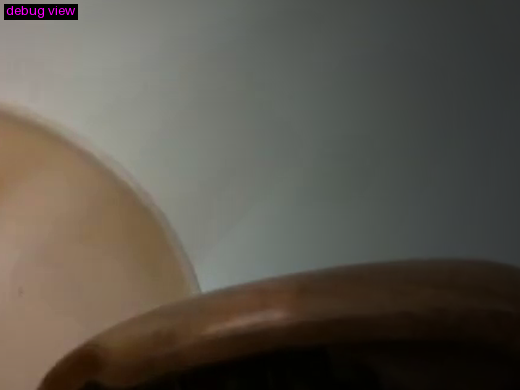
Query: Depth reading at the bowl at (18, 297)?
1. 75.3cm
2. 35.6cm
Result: 2.
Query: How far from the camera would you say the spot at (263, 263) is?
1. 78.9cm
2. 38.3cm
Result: 2.
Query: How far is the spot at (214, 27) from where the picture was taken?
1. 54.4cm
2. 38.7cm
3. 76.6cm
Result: 2.
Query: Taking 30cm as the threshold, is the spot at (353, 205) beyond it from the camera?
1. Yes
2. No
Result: 1.
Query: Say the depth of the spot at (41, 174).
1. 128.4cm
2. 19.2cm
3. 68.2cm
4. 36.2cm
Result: 4.
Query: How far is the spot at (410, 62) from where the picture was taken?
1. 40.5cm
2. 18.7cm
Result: 1.
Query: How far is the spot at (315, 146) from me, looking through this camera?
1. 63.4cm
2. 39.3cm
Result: 2.
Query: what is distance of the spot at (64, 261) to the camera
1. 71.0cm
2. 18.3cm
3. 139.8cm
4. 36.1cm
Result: 4.
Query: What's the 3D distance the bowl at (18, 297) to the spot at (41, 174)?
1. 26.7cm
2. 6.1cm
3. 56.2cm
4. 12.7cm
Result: 2.
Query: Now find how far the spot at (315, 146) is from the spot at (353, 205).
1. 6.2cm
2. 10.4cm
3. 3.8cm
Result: 3.
